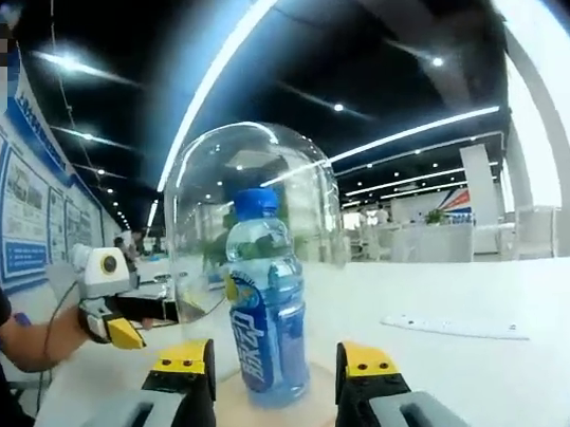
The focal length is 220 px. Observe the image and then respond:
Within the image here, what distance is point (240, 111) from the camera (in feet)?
9.83

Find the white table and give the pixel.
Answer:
(521,376)

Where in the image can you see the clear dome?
[246, 186]

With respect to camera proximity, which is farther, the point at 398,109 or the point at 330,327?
the point at 398,109

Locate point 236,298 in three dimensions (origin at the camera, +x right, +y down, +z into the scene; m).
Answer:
(-0.039, 0.067, 0.166)

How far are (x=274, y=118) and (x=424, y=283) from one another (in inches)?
128.16

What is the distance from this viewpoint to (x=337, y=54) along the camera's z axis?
2.06 metres

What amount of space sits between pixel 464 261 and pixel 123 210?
6679mm

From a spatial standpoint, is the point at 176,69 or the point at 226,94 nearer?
the point at 176,69

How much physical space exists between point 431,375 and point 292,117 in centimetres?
354.2

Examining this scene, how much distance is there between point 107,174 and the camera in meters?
3.65

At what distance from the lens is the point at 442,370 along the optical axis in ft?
0.55

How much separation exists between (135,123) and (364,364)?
3665 millimetres

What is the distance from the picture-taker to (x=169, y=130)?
300.9 cm

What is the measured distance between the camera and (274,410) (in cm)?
14.8

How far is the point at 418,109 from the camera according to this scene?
9.453 feet

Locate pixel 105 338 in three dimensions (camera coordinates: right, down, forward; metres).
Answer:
(-0.173, 0.116, 0.137)

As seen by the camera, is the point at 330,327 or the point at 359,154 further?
the point at 359,154

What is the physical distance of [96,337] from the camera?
0.466ft
